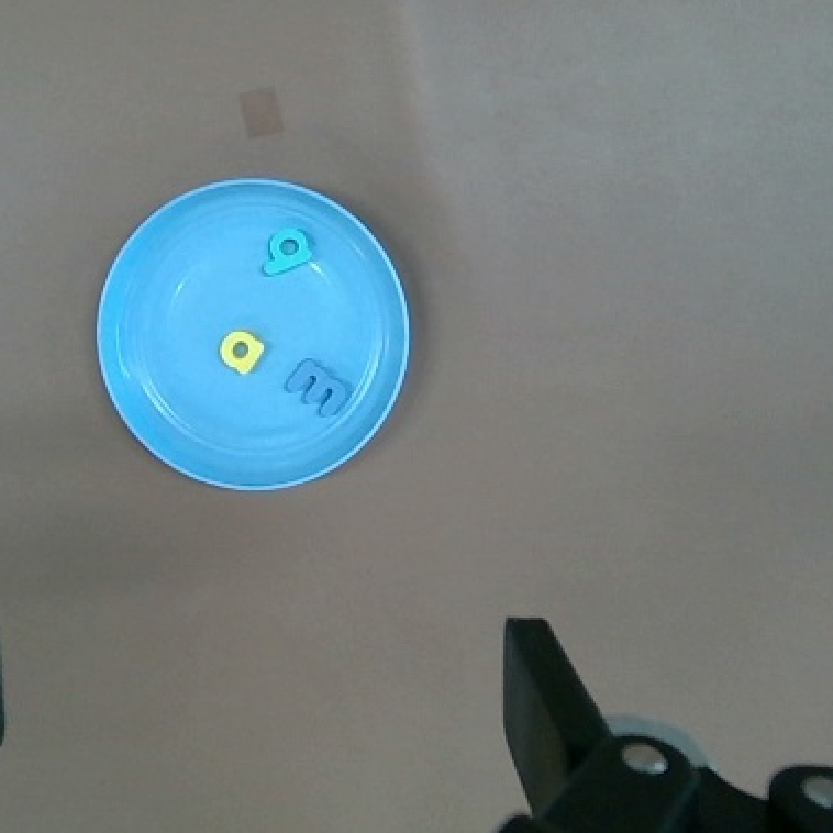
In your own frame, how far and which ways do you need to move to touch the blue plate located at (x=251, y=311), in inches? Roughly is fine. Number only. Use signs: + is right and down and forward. (-1, -1, 16)
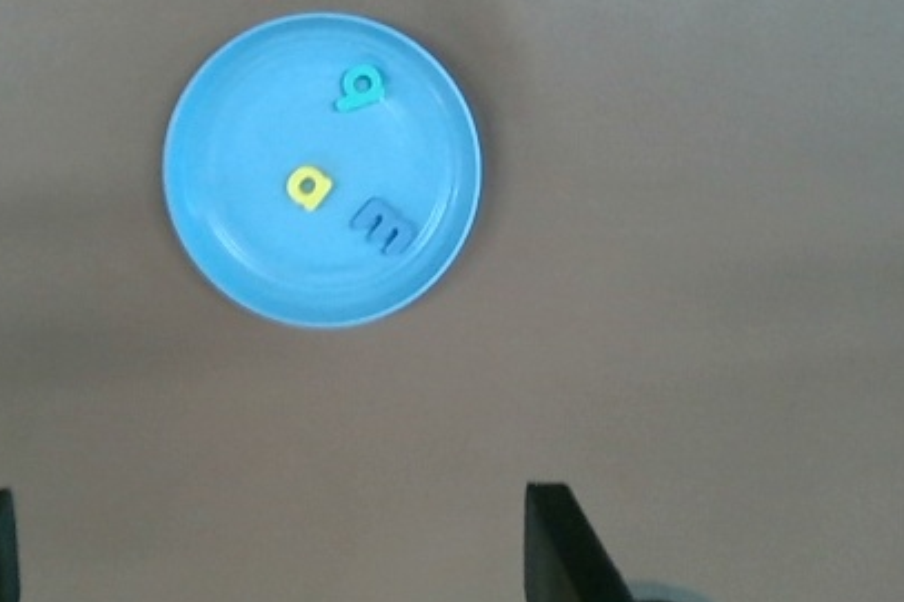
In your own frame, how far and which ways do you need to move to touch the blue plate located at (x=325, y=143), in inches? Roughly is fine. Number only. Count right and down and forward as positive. (0, -2, 15)
